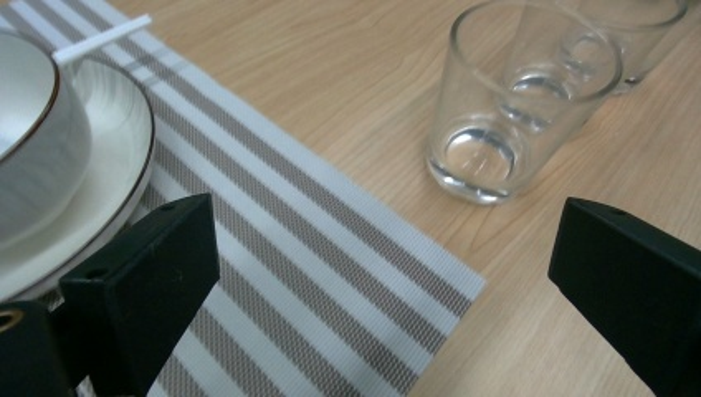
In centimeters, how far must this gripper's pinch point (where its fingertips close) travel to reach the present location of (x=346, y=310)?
8.0

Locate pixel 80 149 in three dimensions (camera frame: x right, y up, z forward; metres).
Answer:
(-0.130, 0.024, 0.171)

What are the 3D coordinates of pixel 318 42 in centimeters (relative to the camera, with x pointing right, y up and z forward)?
(-2.7, 12.8, 29.4)

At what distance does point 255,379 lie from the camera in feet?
0.524

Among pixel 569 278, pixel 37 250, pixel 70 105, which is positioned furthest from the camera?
pixel 37 250

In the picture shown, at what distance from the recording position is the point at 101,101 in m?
0.231

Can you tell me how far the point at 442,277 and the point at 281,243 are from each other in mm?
87

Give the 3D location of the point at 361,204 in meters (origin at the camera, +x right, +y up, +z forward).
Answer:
(0.006, -0.003, 0.210)

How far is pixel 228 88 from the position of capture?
26.3 cm

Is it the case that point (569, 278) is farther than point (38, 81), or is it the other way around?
point (38, 81)

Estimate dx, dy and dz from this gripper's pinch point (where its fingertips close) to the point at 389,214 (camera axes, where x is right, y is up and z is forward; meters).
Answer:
(0.013, -0.001, 0.093)

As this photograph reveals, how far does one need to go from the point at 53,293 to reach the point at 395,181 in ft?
0.630

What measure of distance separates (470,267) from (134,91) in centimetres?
22.1

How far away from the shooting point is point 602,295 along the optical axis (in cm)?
7.6

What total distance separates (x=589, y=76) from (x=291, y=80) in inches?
7.43

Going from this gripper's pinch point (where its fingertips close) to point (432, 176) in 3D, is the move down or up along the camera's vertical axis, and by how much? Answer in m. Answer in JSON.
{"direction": "up", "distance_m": 0.021}

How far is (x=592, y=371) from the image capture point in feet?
0.539

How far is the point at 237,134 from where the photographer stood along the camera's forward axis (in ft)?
0.781

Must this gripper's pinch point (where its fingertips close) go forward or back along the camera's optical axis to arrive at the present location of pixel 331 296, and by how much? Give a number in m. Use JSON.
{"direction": "forward", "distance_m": 0.067}

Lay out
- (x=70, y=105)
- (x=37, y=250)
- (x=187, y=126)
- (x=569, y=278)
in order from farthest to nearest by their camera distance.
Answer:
(x=187, y=126) > (x=37, y=250) > (x=70, y=105) > (x=569, y=278)

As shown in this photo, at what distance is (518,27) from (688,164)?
0.151 metres

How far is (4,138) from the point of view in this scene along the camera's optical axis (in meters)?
0.186

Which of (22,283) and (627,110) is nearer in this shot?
(22,283)

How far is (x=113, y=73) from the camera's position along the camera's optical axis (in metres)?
0.224

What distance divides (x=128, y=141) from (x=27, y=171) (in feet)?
0.263

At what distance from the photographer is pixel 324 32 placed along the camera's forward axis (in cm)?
30.1

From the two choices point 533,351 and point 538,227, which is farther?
point 538,227
